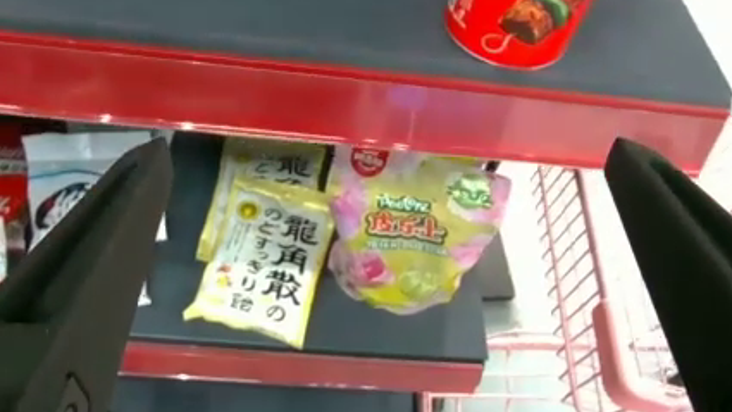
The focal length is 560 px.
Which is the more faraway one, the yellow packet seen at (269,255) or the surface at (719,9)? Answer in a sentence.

It's the surface at (719,9).

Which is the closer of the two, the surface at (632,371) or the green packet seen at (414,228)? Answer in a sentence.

The nearer one is the surface at (632,371).

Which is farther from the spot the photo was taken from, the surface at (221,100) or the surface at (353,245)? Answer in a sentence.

It would be the surface at (353,245).

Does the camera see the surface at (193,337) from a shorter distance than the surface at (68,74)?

nope

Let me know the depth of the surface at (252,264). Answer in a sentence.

The depth is 63.1 centimeters.

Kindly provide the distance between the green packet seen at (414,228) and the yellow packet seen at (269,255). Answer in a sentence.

The distance is about 17.8 centimeters.

